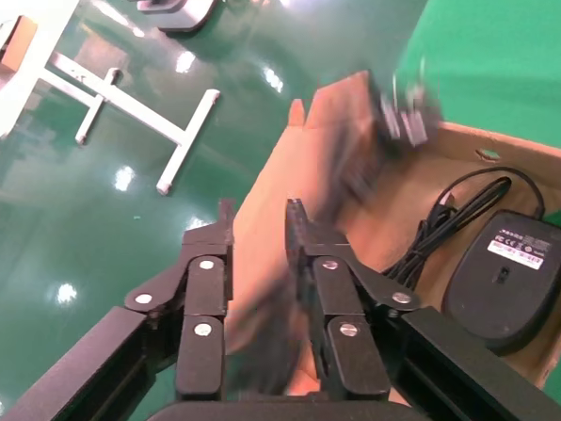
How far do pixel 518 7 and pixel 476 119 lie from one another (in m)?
0.107

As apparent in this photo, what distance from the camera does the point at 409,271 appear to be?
355 millimetres

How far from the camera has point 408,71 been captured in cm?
41.7

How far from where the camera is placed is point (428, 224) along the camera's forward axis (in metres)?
0.358

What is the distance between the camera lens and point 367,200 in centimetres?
39.3

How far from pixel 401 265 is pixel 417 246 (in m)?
0.020

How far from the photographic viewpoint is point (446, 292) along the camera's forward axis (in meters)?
0.324

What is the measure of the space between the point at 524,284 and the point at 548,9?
235mm

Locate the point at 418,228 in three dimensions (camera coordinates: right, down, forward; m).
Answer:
(0.116, 0.015, 0.364)

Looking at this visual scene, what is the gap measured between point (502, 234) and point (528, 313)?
0.058 metres

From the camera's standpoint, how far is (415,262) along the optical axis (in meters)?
0.353

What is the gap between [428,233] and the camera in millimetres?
357

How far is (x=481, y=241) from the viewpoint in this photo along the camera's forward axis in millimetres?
323

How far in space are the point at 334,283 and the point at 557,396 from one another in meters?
0.260

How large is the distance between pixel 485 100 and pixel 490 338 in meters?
0.199

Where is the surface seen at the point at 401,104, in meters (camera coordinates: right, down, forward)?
(0.108, -0.096, 0.383)

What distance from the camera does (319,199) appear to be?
385 millimetres

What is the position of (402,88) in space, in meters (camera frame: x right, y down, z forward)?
(0.118, -0.120, 0.414)
